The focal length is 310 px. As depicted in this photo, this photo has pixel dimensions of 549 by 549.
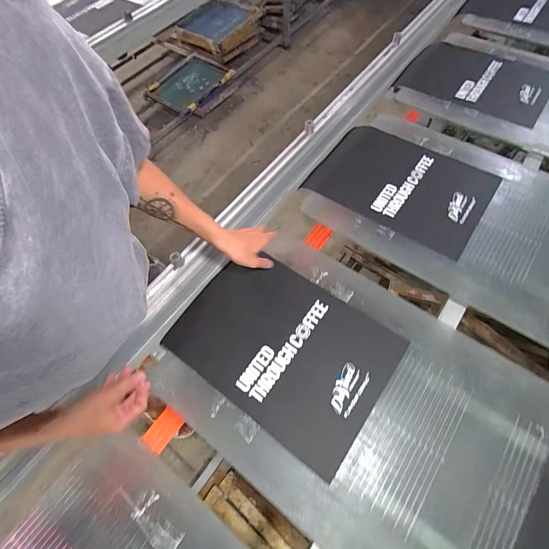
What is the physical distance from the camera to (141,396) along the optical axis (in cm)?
52.8

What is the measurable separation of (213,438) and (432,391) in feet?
1.343

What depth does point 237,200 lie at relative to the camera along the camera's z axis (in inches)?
31.93

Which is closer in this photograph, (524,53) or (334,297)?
(334,297)

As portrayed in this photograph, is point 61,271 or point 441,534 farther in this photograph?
point 441,534

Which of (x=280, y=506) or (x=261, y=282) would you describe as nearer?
(x=280, y=506)

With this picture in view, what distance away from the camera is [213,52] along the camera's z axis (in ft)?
6.670

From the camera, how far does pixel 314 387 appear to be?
0.592 metres

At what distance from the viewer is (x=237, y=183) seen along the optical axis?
6.013 feet

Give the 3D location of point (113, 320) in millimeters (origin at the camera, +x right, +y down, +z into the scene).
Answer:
(-186, 53, 362)

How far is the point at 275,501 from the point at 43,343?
0.435 m

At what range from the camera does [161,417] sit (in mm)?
951

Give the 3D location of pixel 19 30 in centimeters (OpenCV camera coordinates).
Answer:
(-15.4, -14.7, 18.9)

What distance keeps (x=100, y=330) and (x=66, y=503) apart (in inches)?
15.95

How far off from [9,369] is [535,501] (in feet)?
2.411

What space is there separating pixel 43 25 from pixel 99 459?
0.621 meters

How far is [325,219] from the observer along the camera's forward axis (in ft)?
2.533

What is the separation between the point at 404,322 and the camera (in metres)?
0.639

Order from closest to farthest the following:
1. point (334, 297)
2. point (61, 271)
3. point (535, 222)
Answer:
point (61, 271)
point (334, 297)
point (535, 222)

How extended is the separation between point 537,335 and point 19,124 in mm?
825

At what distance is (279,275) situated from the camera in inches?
27.95

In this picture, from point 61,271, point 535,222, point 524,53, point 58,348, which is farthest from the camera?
point 524,53

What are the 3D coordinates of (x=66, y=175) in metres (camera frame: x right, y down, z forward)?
(-0.162, -0.077, 0.245)
